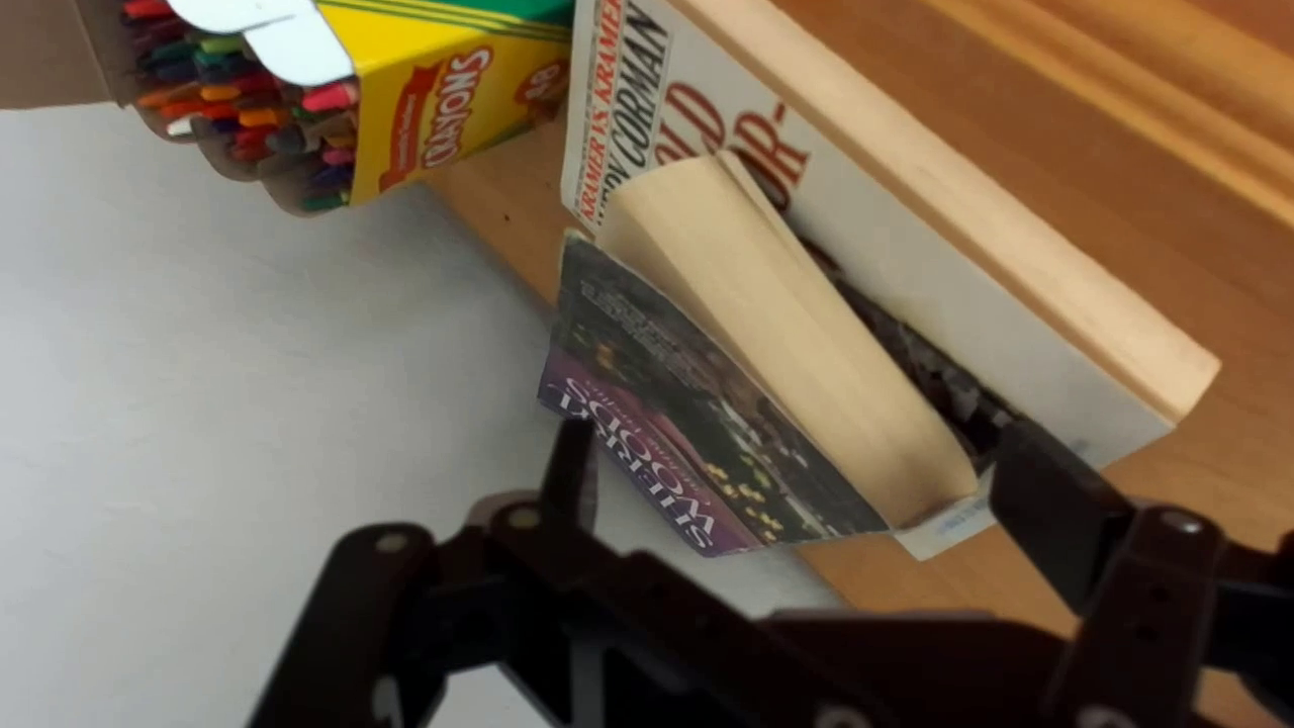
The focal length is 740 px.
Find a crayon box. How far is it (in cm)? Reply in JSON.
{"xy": [451, 69], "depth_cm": 20.6}
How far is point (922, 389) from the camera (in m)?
0.192
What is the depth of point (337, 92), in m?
0.186
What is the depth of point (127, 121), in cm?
44.0
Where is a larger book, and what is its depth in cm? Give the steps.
Position in the image: (703, 77)
Opposite edges: (572, 66), (1217, 368)
Size in the image = sqrt((1217 - 572)**2 + (368 - 66)**2) = 712 px
True size ~ 18.3 cm
Depth = focal length * true size / size in the image = 740 * 18.3 / 712 = 19.0 cm
